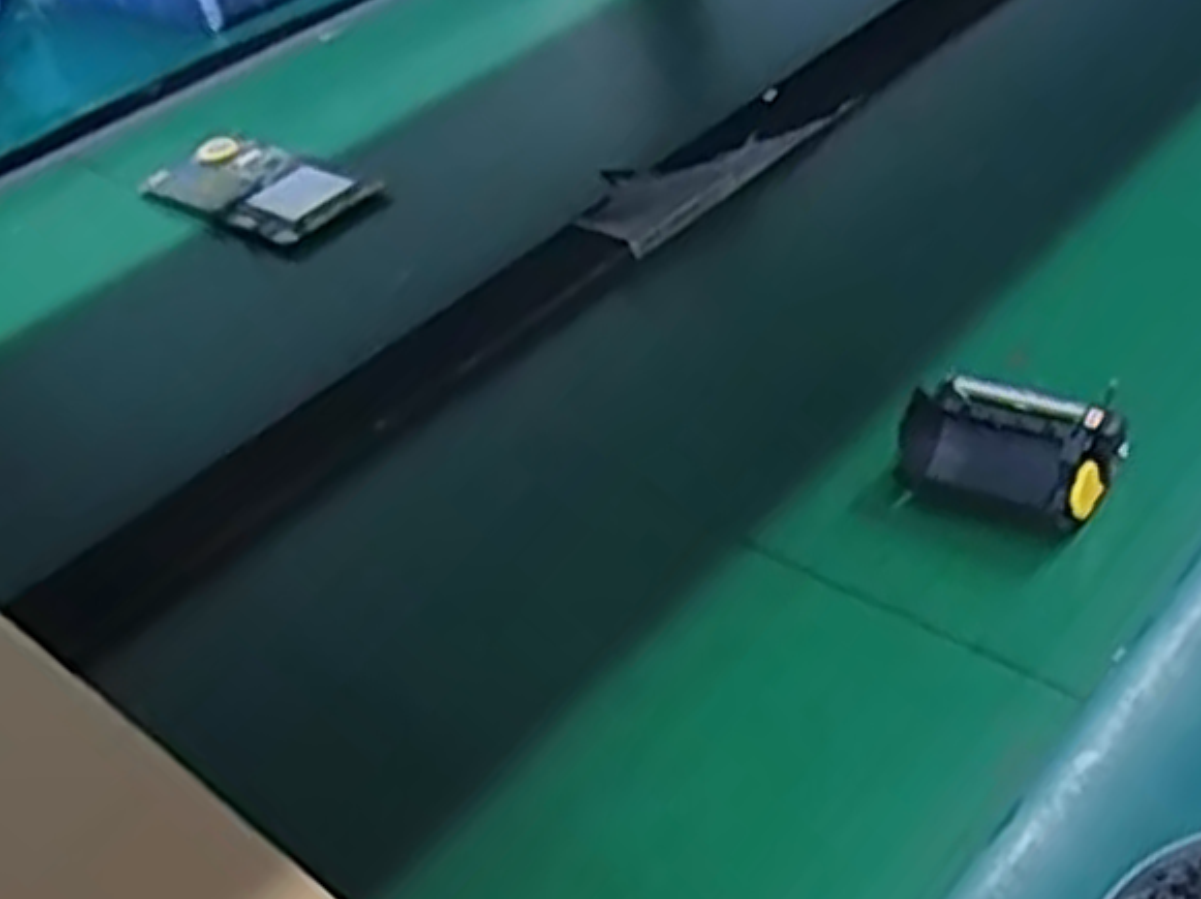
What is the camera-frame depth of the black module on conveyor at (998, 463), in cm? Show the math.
Edge pixels: (902, 416), (1115, 477)
Real size across the view ≈ 7.9 cm
Size in the image = √((1115 - 902)² + (477 - 416)²) = 222 px
Focal length ≈ 1470 px
Distance = focal length × real size / size in the image = 1470 × 7.9 / 222 = 52.3 cm
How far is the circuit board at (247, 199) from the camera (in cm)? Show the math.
Edge pixels: (142, 190), (381, 183)
Real size across the view ≈ 12.1 cm
Size in the image = √((381 - 142)² + (190 - 183)²) = 239 px
Distance = focal length × real size / size in the image = 1470 × 12.1 / 239 = 74.4 cm
